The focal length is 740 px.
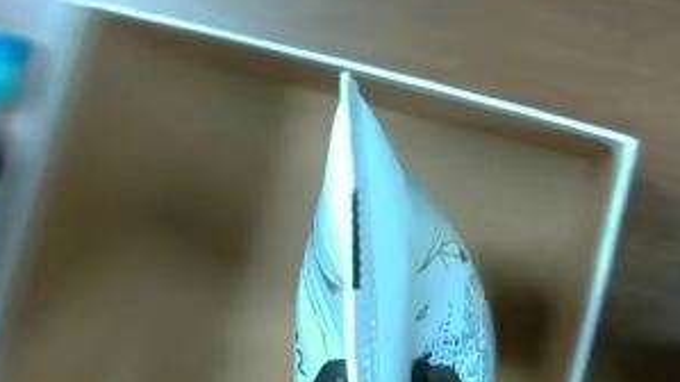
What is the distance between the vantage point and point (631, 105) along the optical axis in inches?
11.82

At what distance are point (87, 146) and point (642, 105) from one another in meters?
0.22

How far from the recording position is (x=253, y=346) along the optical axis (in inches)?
13.16

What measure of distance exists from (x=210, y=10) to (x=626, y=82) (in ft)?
0.62

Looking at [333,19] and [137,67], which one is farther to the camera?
[333,19]

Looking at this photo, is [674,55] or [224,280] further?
[224,280]

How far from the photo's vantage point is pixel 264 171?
1.091ft

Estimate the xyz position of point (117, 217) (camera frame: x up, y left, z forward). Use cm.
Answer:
(-1.0, 8.9, 30.8)

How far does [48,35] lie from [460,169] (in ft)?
0.67

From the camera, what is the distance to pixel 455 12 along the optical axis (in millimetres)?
315

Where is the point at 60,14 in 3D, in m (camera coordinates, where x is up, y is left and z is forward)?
(0.084, 0.131, 0.354)

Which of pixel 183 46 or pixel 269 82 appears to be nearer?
pixel 183 46

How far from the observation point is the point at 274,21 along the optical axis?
1.092 ft

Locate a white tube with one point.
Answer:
[376,253]

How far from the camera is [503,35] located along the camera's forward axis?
0.31m

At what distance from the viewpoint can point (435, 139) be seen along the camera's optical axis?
1.037 feet

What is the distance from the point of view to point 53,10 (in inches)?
13.95

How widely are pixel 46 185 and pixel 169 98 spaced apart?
2.96 inches
